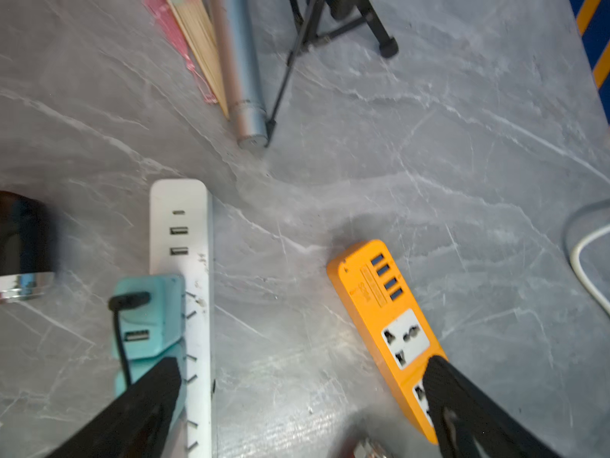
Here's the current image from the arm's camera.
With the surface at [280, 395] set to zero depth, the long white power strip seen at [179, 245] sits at -3 centimeters.
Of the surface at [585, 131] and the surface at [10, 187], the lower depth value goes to the surface at [10, 187].
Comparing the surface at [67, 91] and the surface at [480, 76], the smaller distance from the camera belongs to the surface at [67, 91].
